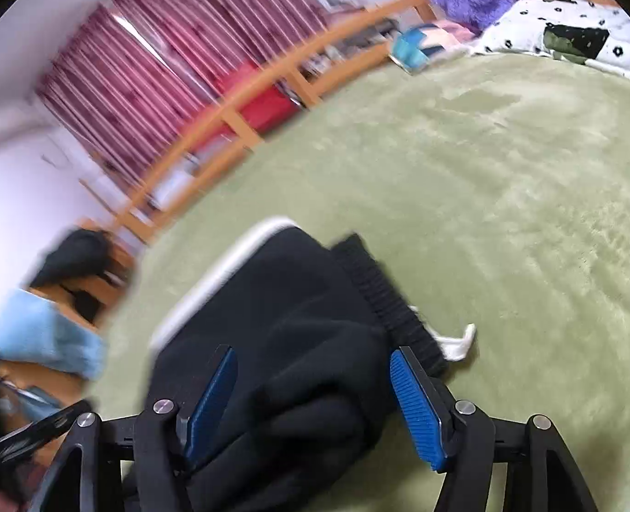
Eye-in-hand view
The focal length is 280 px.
**Question:** Work out how far point (394, 48) is from the camera's viewpoint. (in inches)
**Answer:** 30.7 inches.

**Question:** At what distance from the camera does point (116, 191) appear? (in inches)
**Answer:** 87.0 inches.

**Question:** Which is further into the scene, point (365, 47) or point (291, 218)?
**Answer:** Point (365, 47).

**Question:** Between point (551, 369) and point (291, 218), how far is it? (in inches)
**Answer:** 16.6 inches.

**Question:** Point (120, 276) — depth? (in inches)
**Answer:** 44.8 inches.

